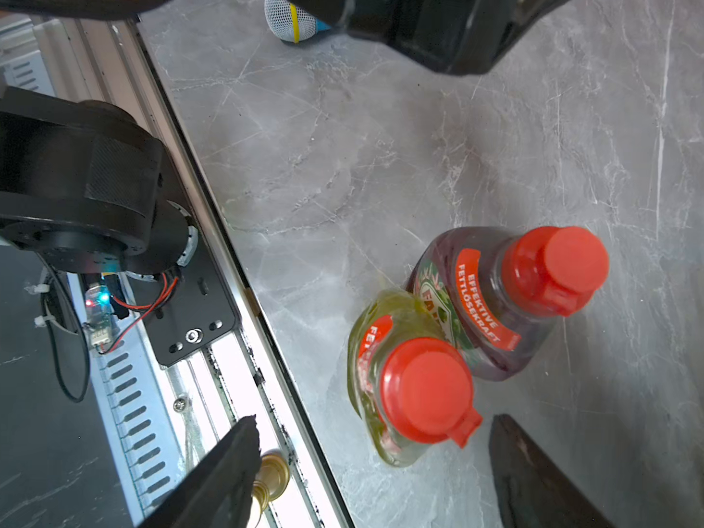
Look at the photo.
Question: Report the depth value at point (183, 152).
Answer: about 342 millimetres

Question: From where this photo was taken, how far away is point (410, 193)?
Answer: about 327 millimetres

Question: Tell me the distance from the viewpoint to point (185, 460).
Answer: about 276 millimetres

Question: which is nearer, point (55, 506) or point (503, 143)
Answer: point (55, 506)

Question: Say whether point (260, 243) is located less than 200 millimetres from the camera that shot this.
Answer: no

Question: Is point (55, 225) less than 80 millimetres from the camera?
Answer: no

